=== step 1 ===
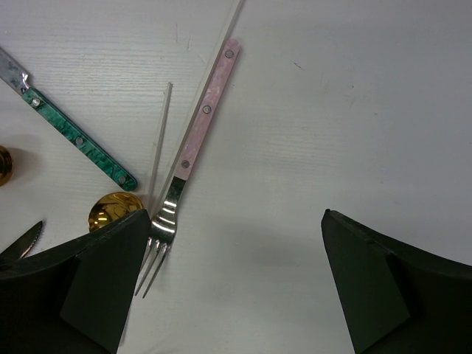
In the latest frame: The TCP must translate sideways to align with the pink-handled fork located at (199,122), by three centimetres left.
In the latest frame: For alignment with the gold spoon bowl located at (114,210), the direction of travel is left.
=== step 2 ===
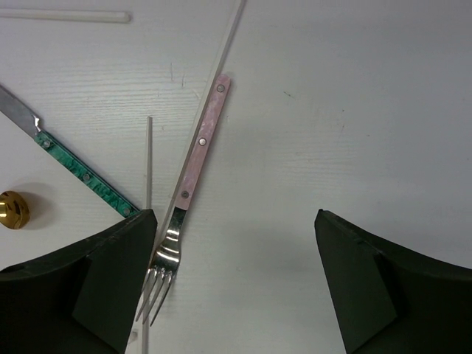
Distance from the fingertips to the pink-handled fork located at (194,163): eleven centimetres.
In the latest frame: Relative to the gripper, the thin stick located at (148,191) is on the left.
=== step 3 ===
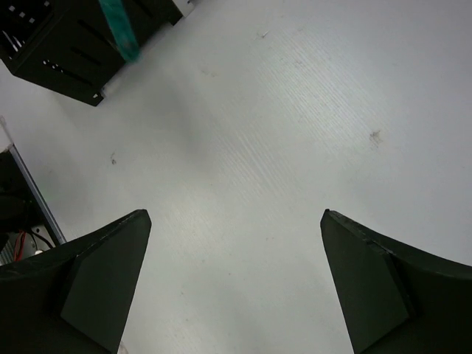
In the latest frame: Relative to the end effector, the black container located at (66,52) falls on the left.
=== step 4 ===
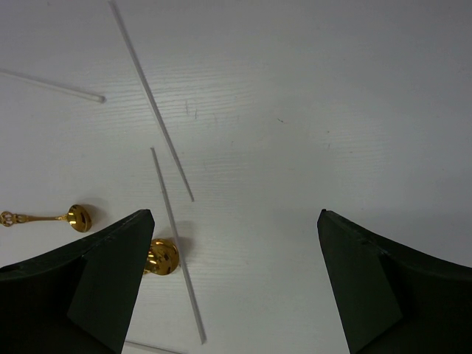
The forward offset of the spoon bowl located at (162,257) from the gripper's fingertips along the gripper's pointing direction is five centimetres.
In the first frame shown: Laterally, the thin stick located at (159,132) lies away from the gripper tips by six centimetres left.
